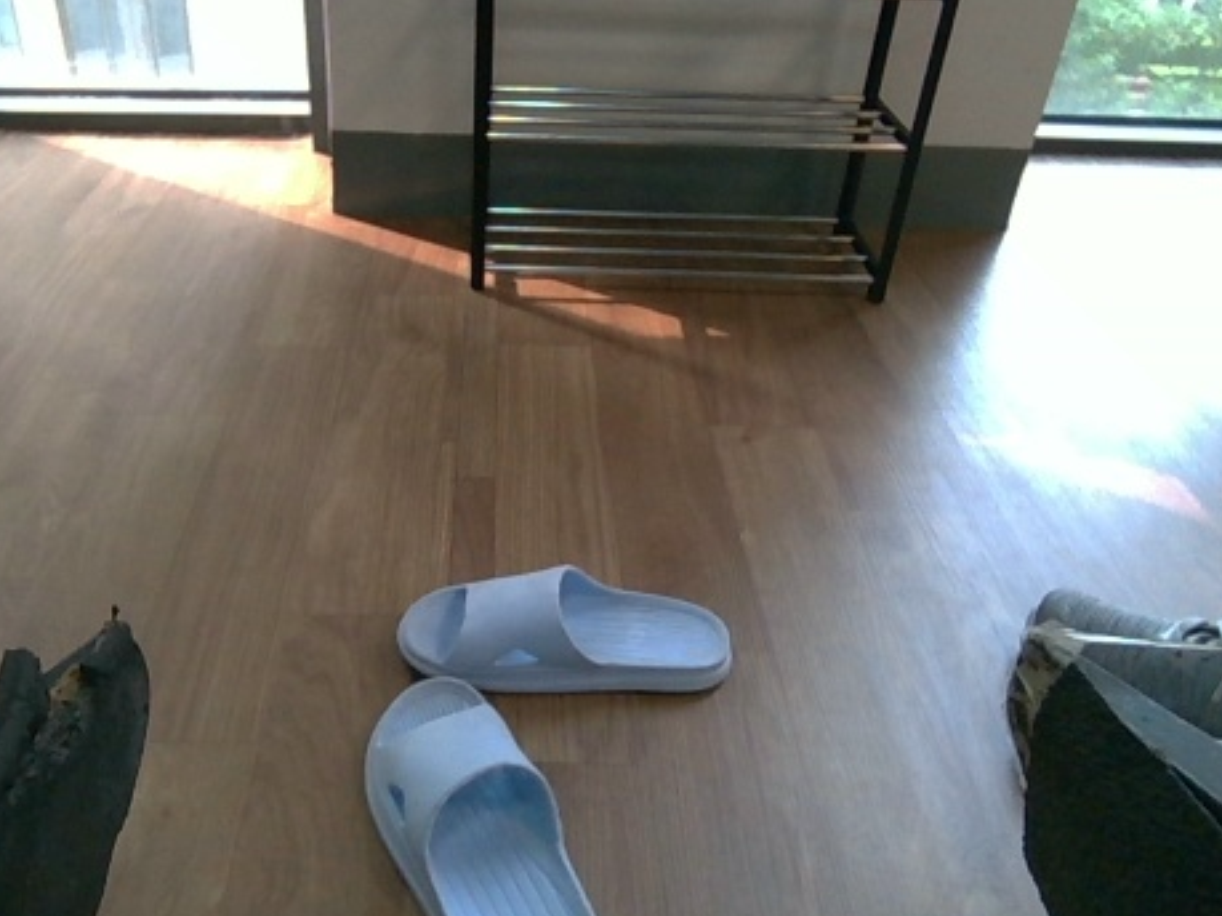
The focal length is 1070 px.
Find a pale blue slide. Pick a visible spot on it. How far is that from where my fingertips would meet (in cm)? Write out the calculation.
Where the fingertips would meet: pixel (566, 662), depth ≈ 10.2 cm
Pale blue slide: pixel (464, 810), depth ≈ 65.3 cm
Ahead = object depth − fingertip depth = 65.3 − 10.2 = 55.1 cm
Right of the fingertips ≈ -1.4 cm
Down from the fingertips ≈ 20.7 cm
Distance = √(ahead² + right² + down²) = √(55.1² + (-1.4)² + 20.7²) = 58.9 cm
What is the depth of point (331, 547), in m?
0.88
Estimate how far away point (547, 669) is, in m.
0.76
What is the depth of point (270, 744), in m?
0.72
